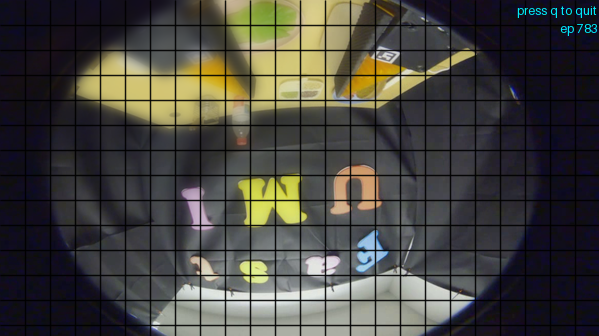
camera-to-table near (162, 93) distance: 346 mm
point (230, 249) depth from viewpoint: 876 mm
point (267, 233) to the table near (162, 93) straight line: 959 mm
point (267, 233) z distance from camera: 896 mm
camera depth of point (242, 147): 865 mm
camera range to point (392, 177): 871 mm
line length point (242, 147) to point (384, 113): 886 mm
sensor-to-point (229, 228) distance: 879 mm
